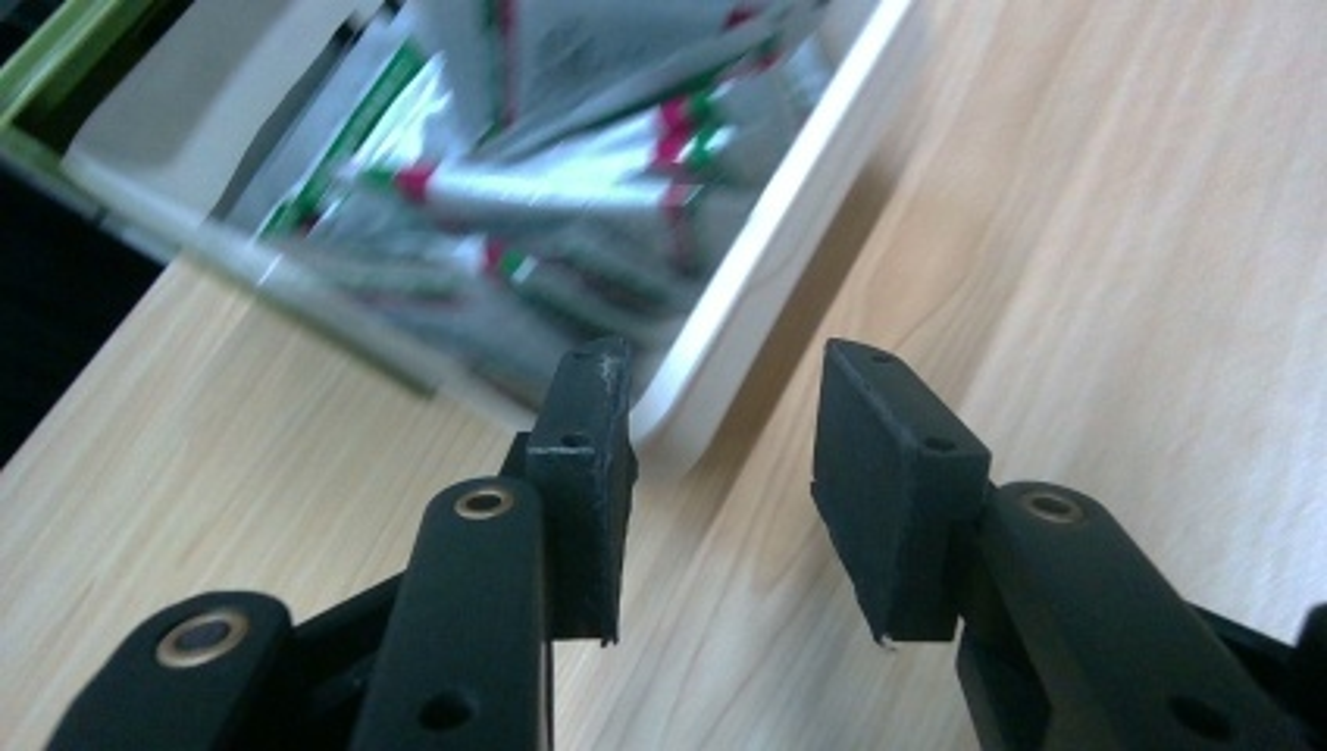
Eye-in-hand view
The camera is 15 cm above the table.
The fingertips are 5 cm off the table.
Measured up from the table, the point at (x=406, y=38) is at 8 cm.
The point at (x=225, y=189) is 9 cm above the table.
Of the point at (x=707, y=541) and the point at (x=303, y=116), the point at (x=303, y=116) is higher.
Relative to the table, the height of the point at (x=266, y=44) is 10 cm.
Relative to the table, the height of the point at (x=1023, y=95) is 0 cm.
